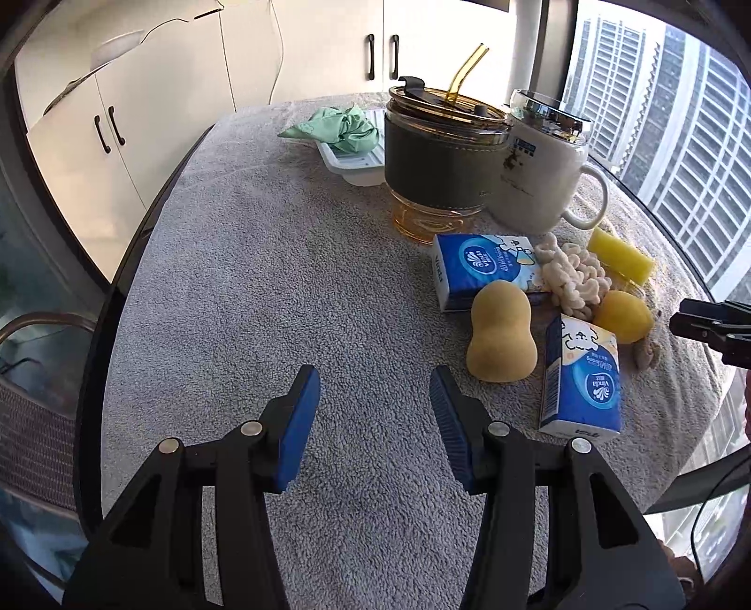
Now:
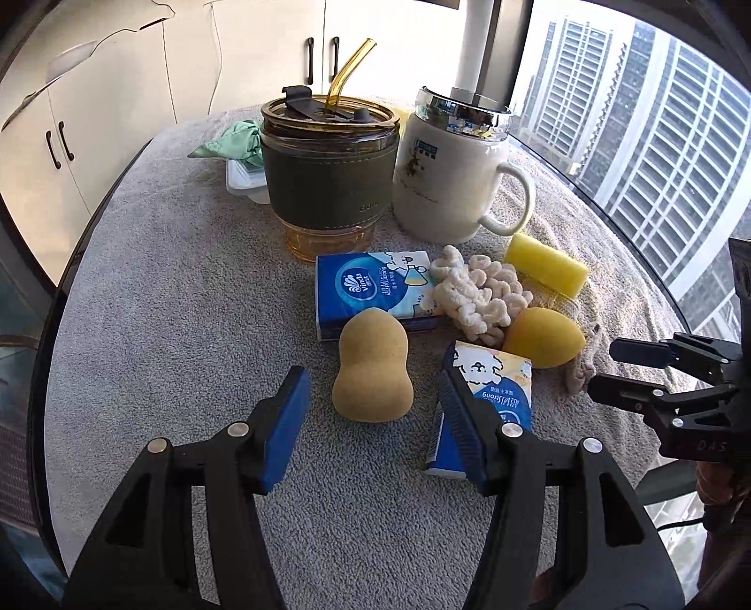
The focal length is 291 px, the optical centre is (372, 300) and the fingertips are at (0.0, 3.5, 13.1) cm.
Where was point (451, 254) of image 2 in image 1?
[552, 240]
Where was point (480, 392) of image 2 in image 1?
[584, 356]
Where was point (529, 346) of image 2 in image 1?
[614, 322]
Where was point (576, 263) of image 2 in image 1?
[643, 256]
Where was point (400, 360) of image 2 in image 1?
[527, 326]
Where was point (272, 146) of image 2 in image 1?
[404, 127]
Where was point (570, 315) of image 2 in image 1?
[638, 301]
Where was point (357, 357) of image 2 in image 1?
[492, 322]
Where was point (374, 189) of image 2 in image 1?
[490, 177]
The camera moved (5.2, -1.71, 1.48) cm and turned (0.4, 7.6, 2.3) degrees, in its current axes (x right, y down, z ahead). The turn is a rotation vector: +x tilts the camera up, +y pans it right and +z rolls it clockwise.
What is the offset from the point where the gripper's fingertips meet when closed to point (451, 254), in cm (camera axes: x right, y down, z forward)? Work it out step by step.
In image 1: (552, 240)
Lens distortion: too large to triangulate
Depth by eye ~ 17.3 cm
Right of the camera = (x - centre x) * depth / focal length = (451 - 372) * 17.3 / 291 = 4.7 cm
Down from the camera = (y - centre y) * depth / focal length = (254 - 300) * 17.3 / 291 = -2.7 cm
From the fingertips = (right, down, depth) - fingertips = (4.7, -2.7, 17.3) - (0.0, 3.5, 13.1) = (4.7, -6.2, 4.2) cm
Is that point where the fingertips would close? no
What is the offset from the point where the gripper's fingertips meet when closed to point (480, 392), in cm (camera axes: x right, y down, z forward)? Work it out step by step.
In image 1: (584, 356)
Lens distortion: too large to triangulate
Depth by eye ~ 13.5 cm
Right of the camera ~ 5.5 cm
Down from the camera ~ 4.7 cm
From the fingertips = (right, down, depth) - fingertips = (5.5, 4.7, 13.5) - (0.0, 3.5, 13.1) = (5.5, 1.2, 0.4) cm
Is that point where the fingertips would close? no
